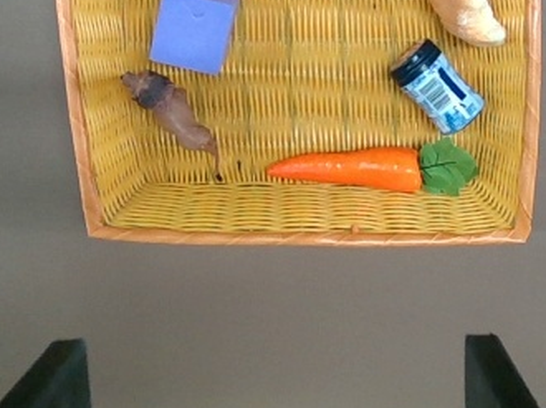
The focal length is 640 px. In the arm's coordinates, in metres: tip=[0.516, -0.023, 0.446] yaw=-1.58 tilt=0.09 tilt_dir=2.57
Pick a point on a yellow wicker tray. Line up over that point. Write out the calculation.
Yellow wicker tray: at (287, 218)
Going straight down, the gripper lands at: (328, 85)
Offset right in the picture ≈ -0.038 m
Offset up in the picture ≈ -0.115 m
Picture right, in the arm's axes = (cos(yaw), sin(yaw)) = (cos(-1.58), sin(-1.58)) = (-0.009, -1.000)
Picture up, in the arm's axes = (-sin(yaw), cos(yaw)) = (1.000, -0.009)
Move = offset right × picture right + offset up × picture up = -0.038 × (-0.009, -1.000) + (-0.115) × (1.000, -0.009) = (-0.115, 0.039) m
Target = tip + move = (0.516, -0.023) + (-0.115, 0.039) = (0.401, 0.016) m
Distance to move = √((-0.115)² + 0.039²) = 0.121 m
Lined up already (within 0.02 m)? 0.121 ≥ 0.02, so no
